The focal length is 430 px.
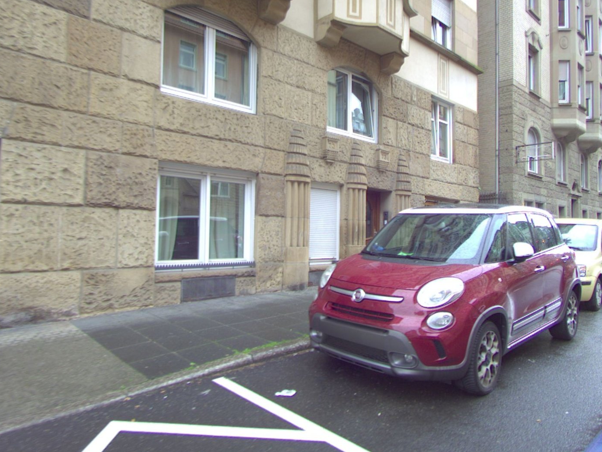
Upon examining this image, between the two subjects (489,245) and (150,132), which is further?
(150,132)

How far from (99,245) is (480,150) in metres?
15.5

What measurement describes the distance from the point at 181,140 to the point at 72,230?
2137mm

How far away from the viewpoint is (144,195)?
6364 millimetres

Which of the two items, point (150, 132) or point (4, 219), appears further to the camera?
point (150, 132)

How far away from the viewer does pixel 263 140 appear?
26.1 ft

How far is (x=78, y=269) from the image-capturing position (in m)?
5.72

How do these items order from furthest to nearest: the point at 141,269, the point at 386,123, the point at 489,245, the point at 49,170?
the point at 386,123
the point at 141,269
the point at 49,170
the point at 489,245

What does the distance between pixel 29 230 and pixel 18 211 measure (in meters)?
0.26

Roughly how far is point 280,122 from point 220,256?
8.91 ft

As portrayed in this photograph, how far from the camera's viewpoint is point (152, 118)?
253 inches

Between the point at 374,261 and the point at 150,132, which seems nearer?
the point at 374,261

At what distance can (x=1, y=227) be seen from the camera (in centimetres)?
506

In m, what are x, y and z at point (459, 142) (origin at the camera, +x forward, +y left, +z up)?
(13.30, -4.77, 2.43)

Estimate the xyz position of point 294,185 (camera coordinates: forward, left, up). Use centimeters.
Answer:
(840, 14, 77)

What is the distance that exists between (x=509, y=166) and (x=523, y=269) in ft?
45.0

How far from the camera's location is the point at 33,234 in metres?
5.30

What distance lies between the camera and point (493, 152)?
17068 millimetres

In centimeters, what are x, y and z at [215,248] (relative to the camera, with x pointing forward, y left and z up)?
(802, 162, -40)

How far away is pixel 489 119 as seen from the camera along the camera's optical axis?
17.2m

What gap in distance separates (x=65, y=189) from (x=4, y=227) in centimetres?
86

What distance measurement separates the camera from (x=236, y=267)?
299 inches

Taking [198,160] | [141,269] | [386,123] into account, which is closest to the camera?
[141,269]
